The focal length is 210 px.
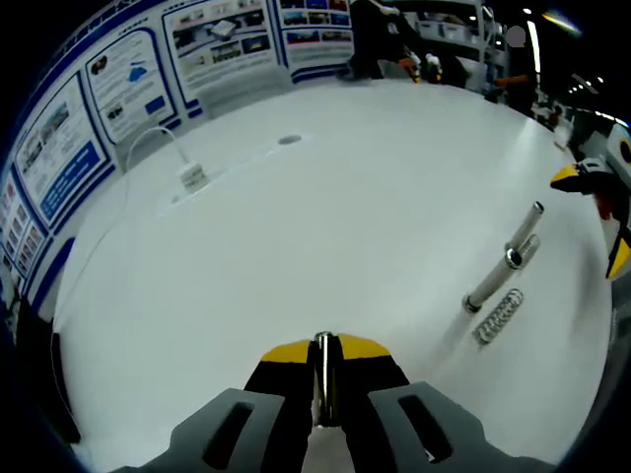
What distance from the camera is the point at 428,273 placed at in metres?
0.141

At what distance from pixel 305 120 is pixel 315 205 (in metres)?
0.301

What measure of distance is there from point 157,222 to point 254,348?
0.246 m

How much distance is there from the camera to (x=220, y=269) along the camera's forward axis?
0.168 m

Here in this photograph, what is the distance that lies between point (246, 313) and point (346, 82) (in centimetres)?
93.3

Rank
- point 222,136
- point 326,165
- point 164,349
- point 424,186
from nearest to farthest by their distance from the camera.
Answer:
1. point 164,349
2. point 424,186
3. point 326,165
4. point 222,136

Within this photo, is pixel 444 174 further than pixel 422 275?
Yes

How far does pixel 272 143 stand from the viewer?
333 mm

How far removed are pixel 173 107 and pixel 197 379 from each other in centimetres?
198.3

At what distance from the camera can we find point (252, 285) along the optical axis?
6.08 inches

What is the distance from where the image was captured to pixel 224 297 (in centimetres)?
15.0

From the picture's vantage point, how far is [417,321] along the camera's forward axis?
4.71 inches

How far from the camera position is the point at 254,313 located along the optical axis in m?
0.139

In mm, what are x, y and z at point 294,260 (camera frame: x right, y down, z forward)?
(-20, 15, 165)

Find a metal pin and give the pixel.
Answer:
(323,372)

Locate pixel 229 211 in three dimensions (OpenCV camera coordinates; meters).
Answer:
(-0.102, -0.034, 0.219)

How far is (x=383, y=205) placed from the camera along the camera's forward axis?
193 millimetres

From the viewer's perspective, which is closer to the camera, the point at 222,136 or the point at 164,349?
the point at 164,349
